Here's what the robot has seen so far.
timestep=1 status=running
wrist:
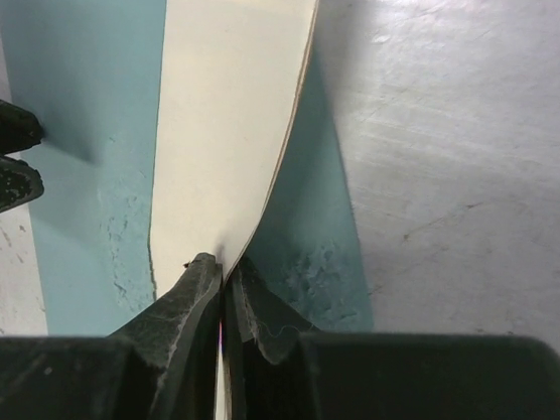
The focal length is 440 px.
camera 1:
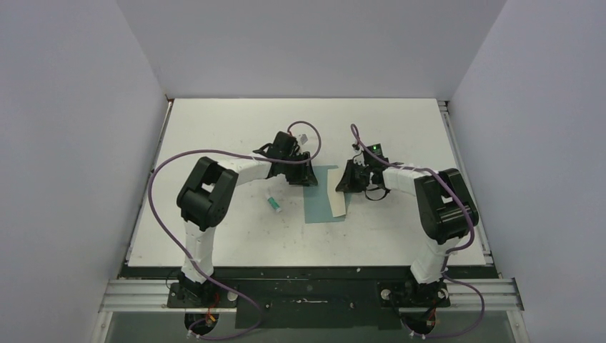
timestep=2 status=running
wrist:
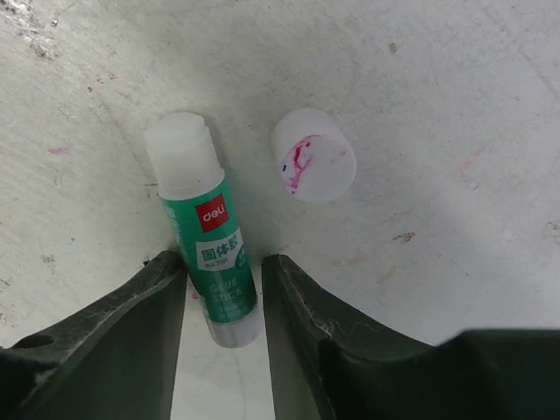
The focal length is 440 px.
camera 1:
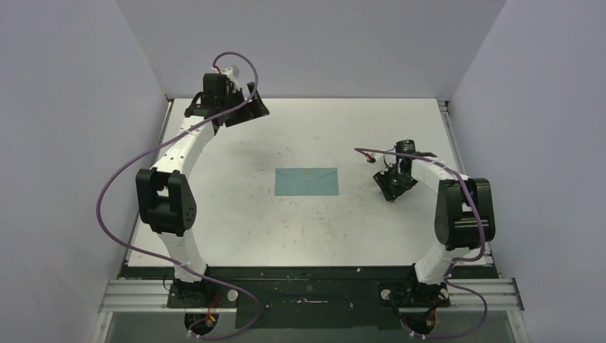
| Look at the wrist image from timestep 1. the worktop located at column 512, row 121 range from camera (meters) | 0.10 |
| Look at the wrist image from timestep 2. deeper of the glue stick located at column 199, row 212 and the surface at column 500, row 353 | glue stick located at column 199, row 212 |
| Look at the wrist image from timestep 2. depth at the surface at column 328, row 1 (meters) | 0.11 |
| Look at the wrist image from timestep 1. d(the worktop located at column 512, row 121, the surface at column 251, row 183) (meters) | 0.07 |
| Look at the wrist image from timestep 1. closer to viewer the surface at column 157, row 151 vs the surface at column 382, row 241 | surface at column 382, row 241 |
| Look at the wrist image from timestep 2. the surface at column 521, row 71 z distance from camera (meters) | 0.13 |
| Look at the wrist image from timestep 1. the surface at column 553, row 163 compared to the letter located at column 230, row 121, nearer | surface at column 553, row 163 |
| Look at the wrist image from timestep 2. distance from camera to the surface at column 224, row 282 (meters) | 0.14 |
